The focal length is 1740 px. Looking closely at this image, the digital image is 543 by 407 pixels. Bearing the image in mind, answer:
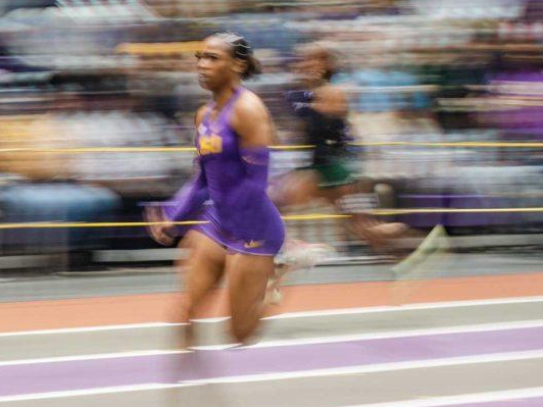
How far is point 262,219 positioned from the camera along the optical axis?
7.74 m

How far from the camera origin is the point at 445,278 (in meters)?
14.5

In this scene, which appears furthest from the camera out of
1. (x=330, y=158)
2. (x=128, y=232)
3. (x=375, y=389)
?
(x=128, y=232)

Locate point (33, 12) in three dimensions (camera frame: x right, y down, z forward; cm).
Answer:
(-218, -175, 1585)

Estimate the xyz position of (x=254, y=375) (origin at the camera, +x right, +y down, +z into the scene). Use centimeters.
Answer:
(-10, 97, 987)

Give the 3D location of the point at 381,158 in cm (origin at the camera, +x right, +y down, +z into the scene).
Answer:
(99, -40, 1580)

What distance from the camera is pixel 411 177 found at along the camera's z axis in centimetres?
1590

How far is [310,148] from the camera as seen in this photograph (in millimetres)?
12279

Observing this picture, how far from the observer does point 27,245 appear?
47.0ft

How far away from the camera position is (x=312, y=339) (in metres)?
11.3

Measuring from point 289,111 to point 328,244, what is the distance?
1249 mm

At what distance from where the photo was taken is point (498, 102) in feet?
54.9

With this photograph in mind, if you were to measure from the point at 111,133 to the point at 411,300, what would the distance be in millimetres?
3247

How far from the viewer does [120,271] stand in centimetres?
1458

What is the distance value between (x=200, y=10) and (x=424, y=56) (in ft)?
7.25

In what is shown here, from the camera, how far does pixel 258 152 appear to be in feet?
25.1

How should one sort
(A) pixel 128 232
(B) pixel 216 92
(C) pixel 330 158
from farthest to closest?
(A) pixel 128 232, (C) pixel 330 158, (B) pixel 216 92

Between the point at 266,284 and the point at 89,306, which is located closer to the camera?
the point at 266,284

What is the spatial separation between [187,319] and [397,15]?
10284mm

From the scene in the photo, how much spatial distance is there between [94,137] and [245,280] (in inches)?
282

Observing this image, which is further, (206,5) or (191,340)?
(206,5)

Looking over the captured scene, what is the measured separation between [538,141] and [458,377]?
6958 mm

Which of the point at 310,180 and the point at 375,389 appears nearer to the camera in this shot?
the point at 375,389
